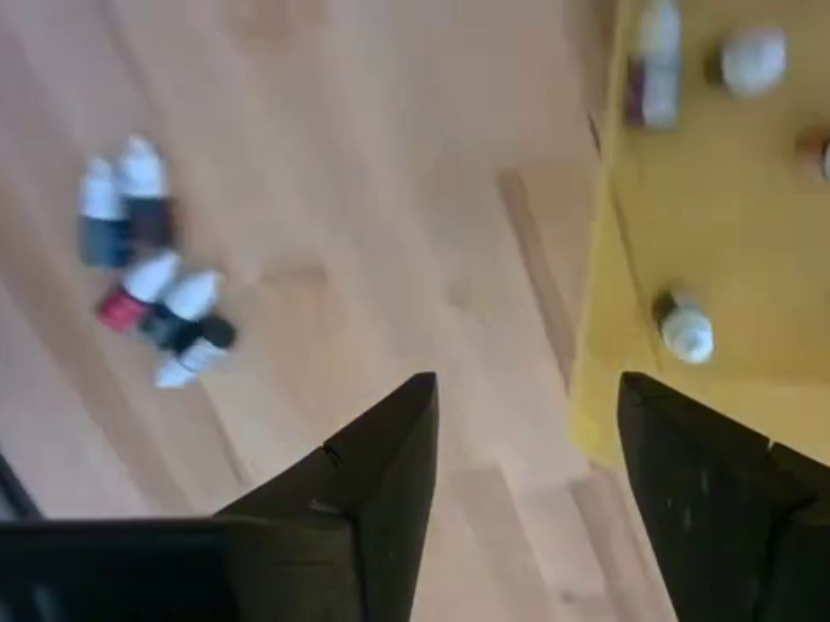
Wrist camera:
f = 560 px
How wide should I open the fingers to get around the small vial located at column 106, row 225? Report lengths in inches.
0.8in
The small vial located at column 106, row 225 from the small bottle located at column 134, row 294, distance?
Options: 0.6in | 1.3in
1.3in
Camera distance of the small bottle located at column 134, row 294?
Options: 10.1in | 21.4in
10.1in
